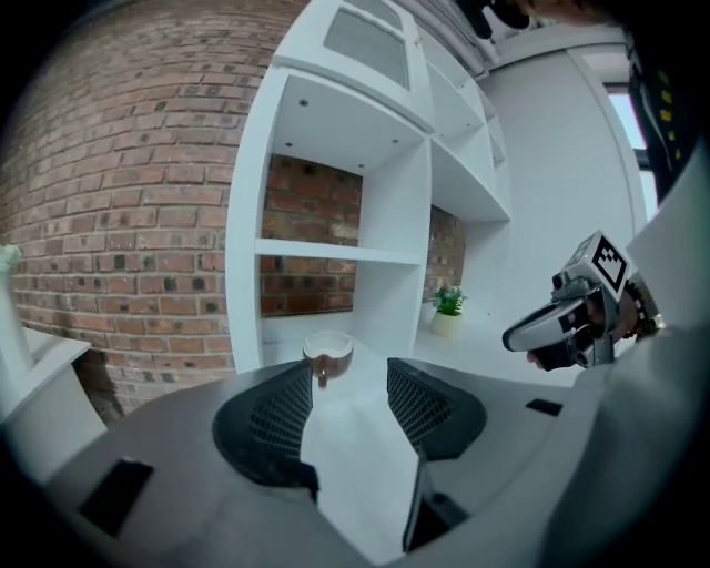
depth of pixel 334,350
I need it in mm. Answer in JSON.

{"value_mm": 326}

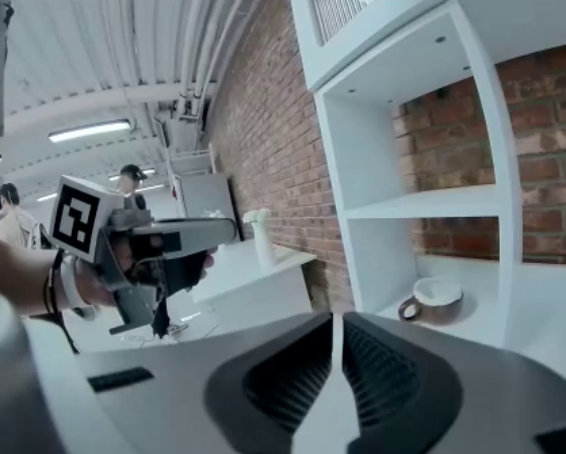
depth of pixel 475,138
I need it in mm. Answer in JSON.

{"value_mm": 319}

